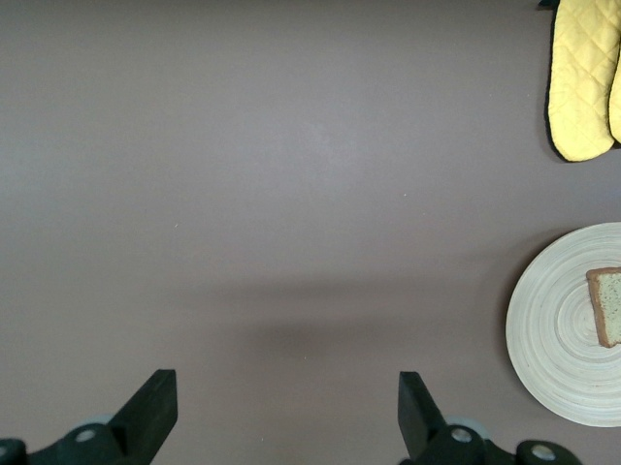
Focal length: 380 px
1. please estimate depth for the bread at column 606, row 305
a) 26 cm
b) 54 cm
c) 6 cm
d) 13 cm
b
2. If I'm looking through this camera, how far away is the point at column 243, row 82?
a) 127 cm
b) 54 cm
c) 195 cm
d) 83 cm
b
3. From where this photo was taken, how far away is the plate at column 553, row 329?
a) 202 cm
b) 105 cm
c) 55 cm
d) 387 cm
c
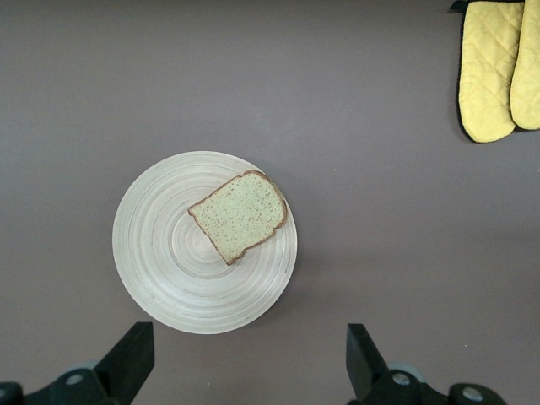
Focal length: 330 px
4. please estimate depth for the bread at column 240, row 216
a) 52 cm
b) 193 cm
c) 371 cm
d) 100 cm
a
5. If I'm looking through this camera, how far away is the point at column 93, row 139?
a) 8 cm
b) 29 cm
c) 15 cm
d) 56 cm
d
6. From where this photo was taken, how far away is the plate at column 168, row 271?
a) 56 cm
b) 89 cm
a
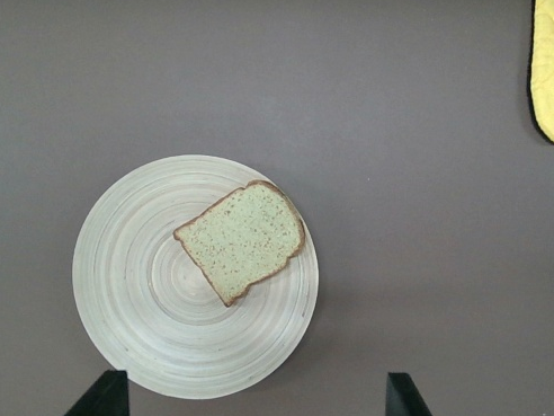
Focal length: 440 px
7. please estimate depth for the bread at column 241, row 241
a) 52 cm
b) 102 cm
a
8. If I'm looking through this camera, how far away is the plate at column 137, row 302?
a) 56 cm
b) 100 cm
c) 180 cm
a
9. From where this photo was taken, how far away is the point at column 440, row 10?
a) 33 cm
b) 54 cm
b
